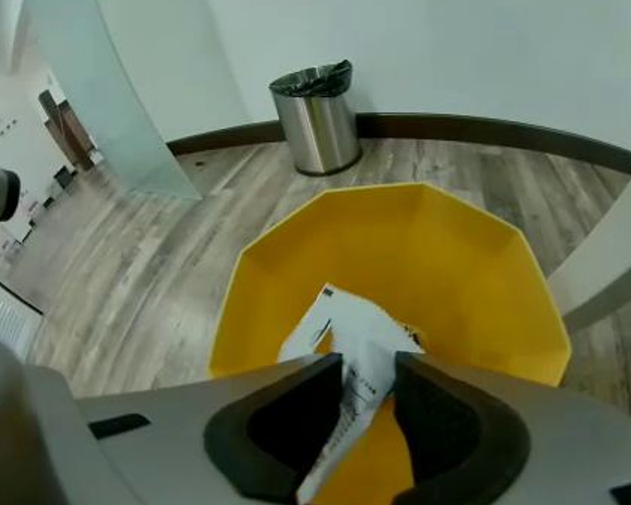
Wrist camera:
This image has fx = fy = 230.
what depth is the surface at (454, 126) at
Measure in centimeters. Approximately 61.4 cm.
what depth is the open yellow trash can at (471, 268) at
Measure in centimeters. Approximately 17.3 cm.
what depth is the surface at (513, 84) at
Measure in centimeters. Approximately 41.9 cm.
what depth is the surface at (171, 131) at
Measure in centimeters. Approximately 112.6 cm.
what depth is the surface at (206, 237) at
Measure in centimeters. Approximately 69.2 cm.
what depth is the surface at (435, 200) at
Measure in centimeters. Approximately 17.1 cm.
